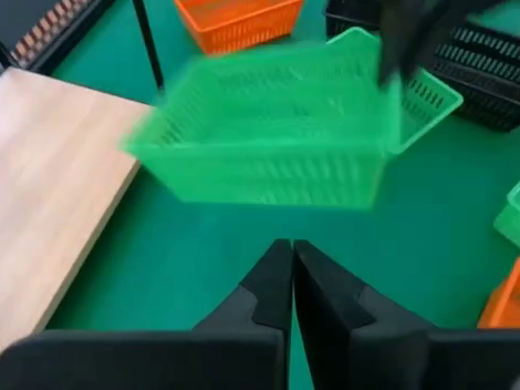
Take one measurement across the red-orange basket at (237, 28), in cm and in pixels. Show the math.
Real size ≈ 14.7 cm
Edge pixels: (184, 22), (294, 22)
Size in the image = 294 - 184 = 110 px
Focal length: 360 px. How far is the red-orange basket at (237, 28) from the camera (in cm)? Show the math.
Distance = focal length * real size / size in the image = 360 * 14.7 / 110 = 48.1 cm
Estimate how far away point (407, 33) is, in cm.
18.1
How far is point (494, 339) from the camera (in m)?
0.03
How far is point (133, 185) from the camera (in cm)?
37.5
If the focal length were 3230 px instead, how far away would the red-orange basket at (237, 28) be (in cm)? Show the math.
Distance = focal length * real size / size in the image = 3230 * 14.7 / 110 = 431.6 cm
